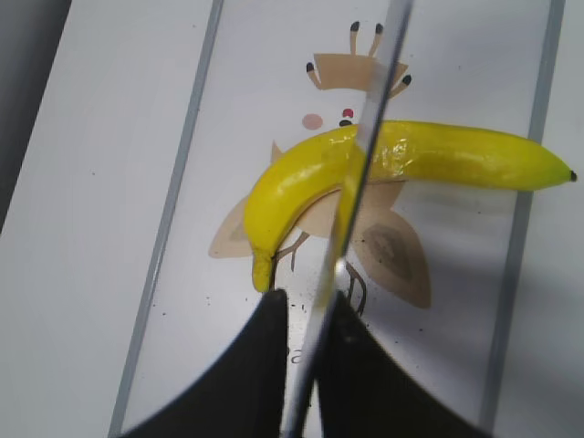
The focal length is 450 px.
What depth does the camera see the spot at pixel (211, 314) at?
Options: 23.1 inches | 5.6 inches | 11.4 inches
11.4 inches
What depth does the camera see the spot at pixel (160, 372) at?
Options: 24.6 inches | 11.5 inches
11.5 inches
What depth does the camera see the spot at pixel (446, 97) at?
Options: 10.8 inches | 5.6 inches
10.8 inches
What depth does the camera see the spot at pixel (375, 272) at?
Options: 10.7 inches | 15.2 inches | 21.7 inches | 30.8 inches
10.7 inches
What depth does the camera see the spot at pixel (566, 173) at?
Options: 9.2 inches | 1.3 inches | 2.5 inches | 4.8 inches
9.2 inches
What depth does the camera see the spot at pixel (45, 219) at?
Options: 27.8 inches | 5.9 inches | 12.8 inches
12.8 inches
